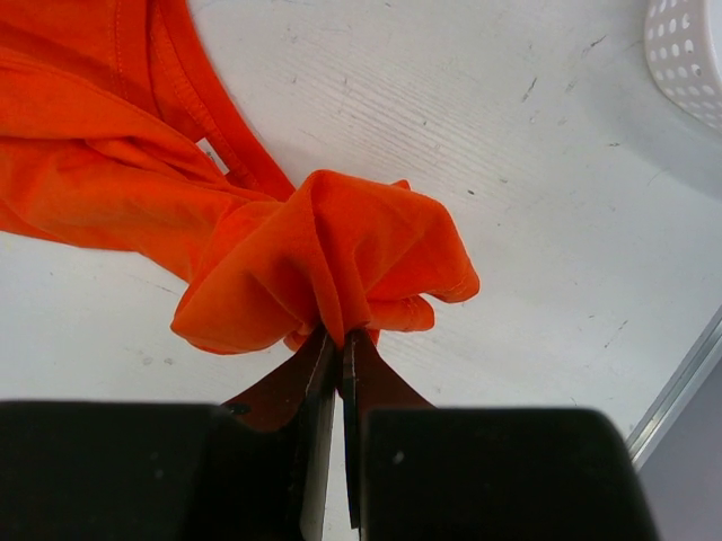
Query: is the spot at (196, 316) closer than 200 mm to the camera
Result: yes
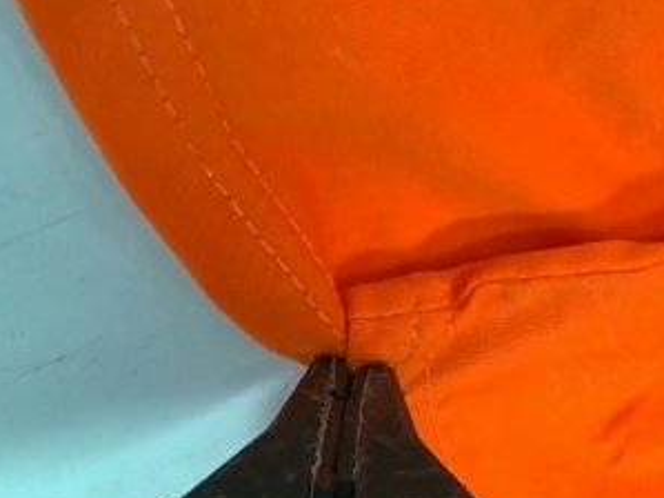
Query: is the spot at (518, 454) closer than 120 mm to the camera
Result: no
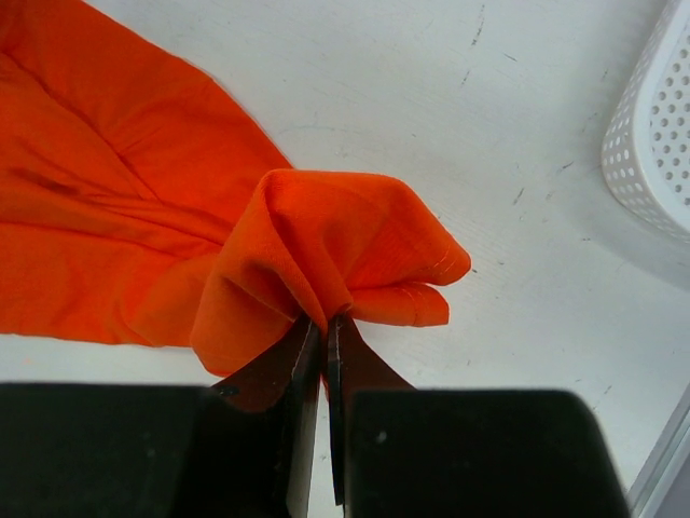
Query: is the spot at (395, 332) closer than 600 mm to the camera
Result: yes
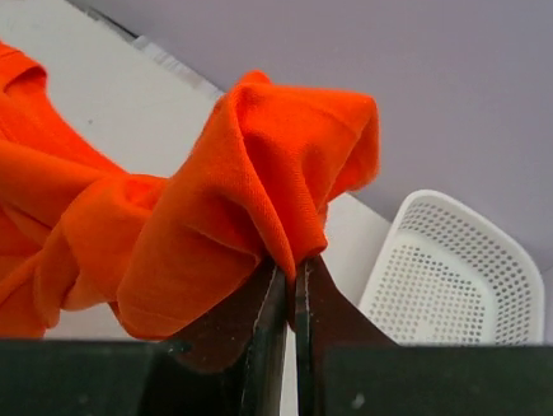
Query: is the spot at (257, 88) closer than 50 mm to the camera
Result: no
